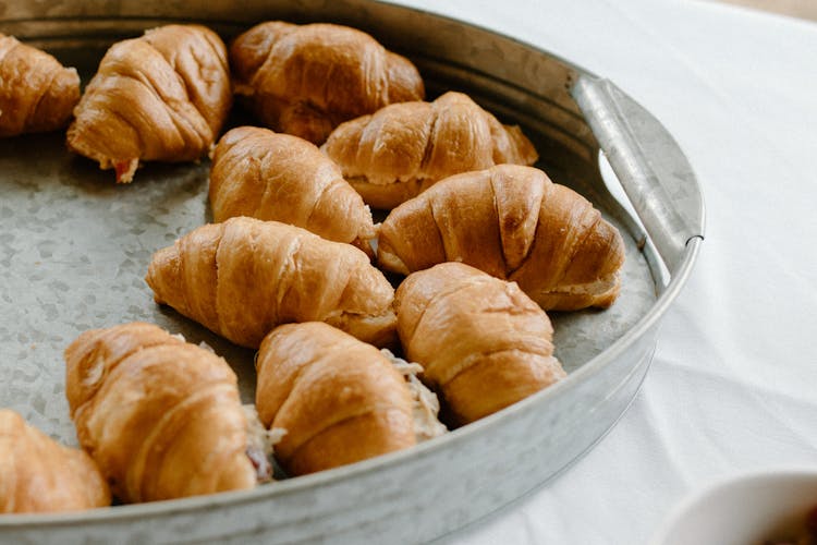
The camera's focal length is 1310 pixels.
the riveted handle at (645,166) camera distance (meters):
0.577
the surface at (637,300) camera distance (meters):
0.580
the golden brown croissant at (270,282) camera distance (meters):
0.520
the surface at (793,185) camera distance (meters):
0.688
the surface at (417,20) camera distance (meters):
0.683
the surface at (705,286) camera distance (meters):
0.612
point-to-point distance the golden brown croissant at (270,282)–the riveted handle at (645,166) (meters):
0.176
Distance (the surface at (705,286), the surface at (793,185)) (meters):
0.112
